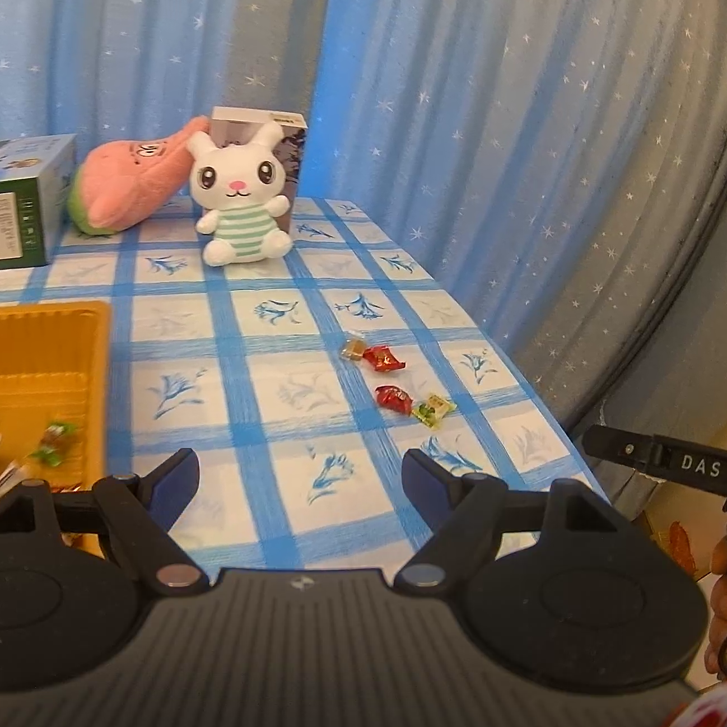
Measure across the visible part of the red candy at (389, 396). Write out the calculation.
Real span ~ 3.9 cm
Opposite edges: (375, 391), (411, 404)
Apparent span = sqrt((411 - 375)**2 + (404 - 391)**2) = 38 px
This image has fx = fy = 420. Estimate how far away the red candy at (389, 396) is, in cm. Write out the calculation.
Depth = focal length * real span / apparent span = 420 * 3.9 / 38 = 43.1 cm
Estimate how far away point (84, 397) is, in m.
0.347
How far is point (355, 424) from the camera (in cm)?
38.8
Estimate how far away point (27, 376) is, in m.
0.346
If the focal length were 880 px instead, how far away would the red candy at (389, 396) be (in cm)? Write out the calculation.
Depth = focal length * real span / apparent span = 880 * 3.9 / 38 = 90.3 cm
